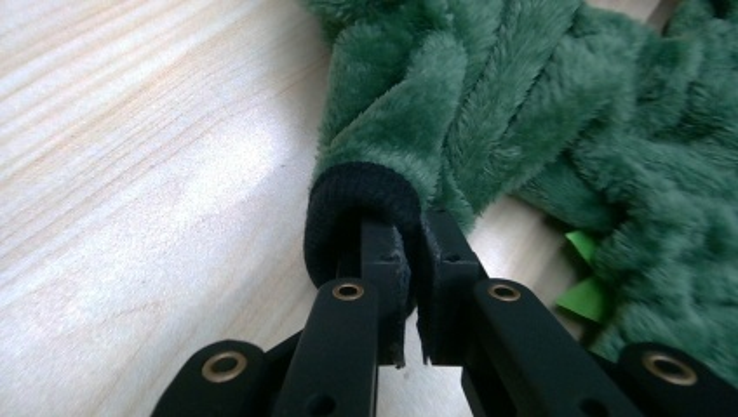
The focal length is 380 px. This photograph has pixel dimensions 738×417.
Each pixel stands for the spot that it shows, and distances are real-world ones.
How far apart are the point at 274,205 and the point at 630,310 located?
4.26 inches

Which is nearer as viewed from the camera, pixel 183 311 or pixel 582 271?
pixel 183 311

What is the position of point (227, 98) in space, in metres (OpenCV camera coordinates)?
(-0.047, -0.037, 0.124)

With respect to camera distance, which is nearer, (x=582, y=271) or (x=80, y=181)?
(x=80, y=181)

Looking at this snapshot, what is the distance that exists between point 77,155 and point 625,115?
0.176m

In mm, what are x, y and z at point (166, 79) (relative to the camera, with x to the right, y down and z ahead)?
(-66, -42, 121)

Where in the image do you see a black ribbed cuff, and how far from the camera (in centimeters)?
[362,204], 8.5 centimeters

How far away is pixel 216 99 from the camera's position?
123mm

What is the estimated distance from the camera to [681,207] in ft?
0.388

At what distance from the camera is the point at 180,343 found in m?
0.101

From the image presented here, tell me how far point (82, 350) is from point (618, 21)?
0.634ft

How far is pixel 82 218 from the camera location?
4.11 inches

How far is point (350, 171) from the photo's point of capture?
8.6cm

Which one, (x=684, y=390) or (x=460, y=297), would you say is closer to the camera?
(x=684, y=390)

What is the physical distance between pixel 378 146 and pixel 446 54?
0.029 metres

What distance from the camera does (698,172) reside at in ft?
0.420

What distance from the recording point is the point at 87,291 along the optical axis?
0.327 ft

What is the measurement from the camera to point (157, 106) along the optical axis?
0.388 feet
